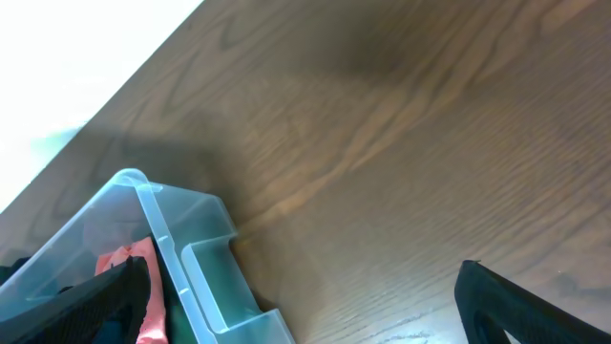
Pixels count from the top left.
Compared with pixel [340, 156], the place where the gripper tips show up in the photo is lower.
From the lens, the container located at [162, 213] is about 28.5 centimeters away.
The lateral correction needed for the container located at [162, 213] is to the left.
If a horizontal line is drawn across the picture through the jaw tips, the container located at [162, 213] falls above it.
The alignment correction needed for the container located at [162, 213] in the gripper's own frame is 13.0 centimeters left and 8.3 centimeters down.
